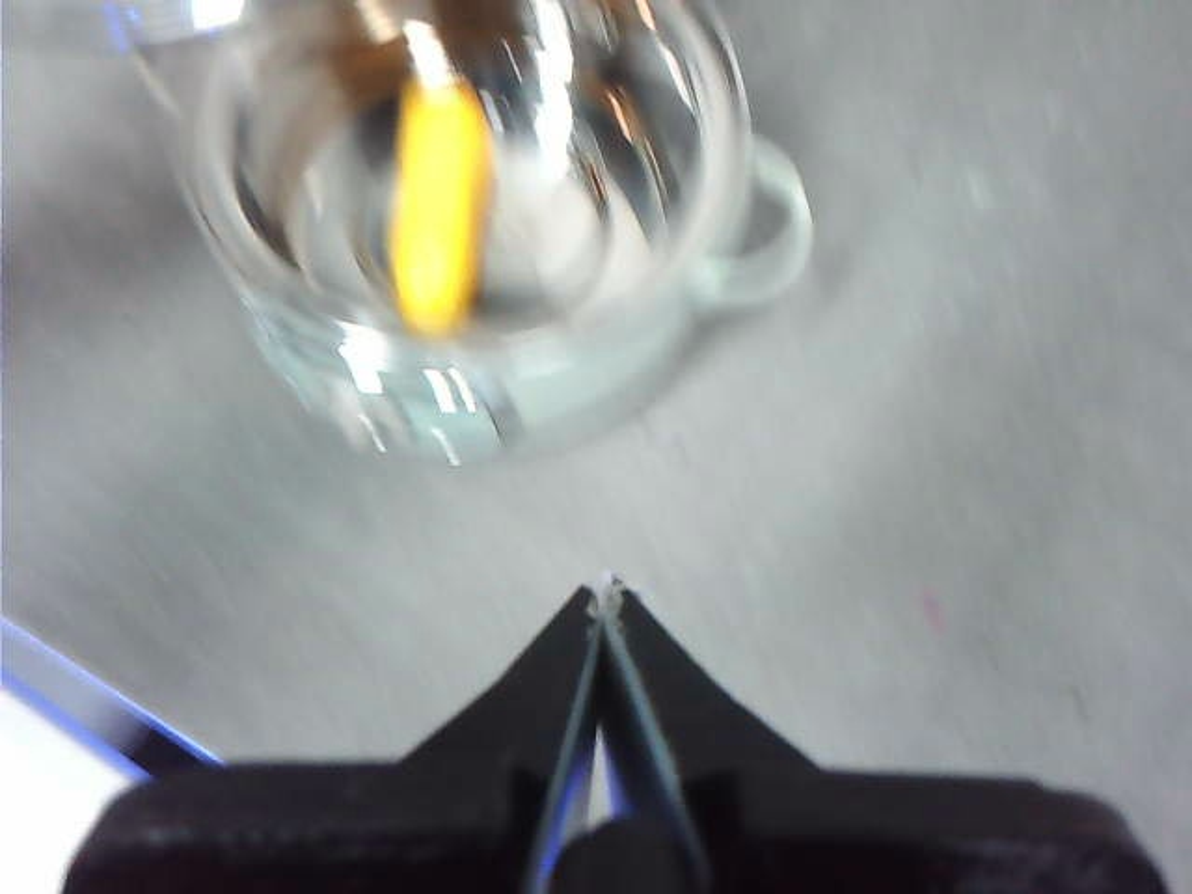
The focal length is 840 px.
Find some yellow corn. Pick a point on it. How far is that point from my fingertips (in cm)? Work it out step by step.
Where the fingertips would meet: pixel (617, 645), depth ≈ 12.3 cm
Yellow corn: pixel (444, 140), depth ≈ 38.8 cm
Forward = object depth - fingertip depth = 38.8 - 12.3 = 26.5 cm
Right of the fingertips ≈ -7.8 cm
Down from the fingertips ≈ -17.0 cm
Total distance = √(forward² + right² + down²) = √(26.5² + (-7.8)² + (-17.0)²) = 32.4 cm
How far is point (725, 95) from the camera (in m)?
0.362
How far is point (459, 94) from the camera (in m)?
0.406
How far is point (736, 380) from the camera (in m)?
0.475
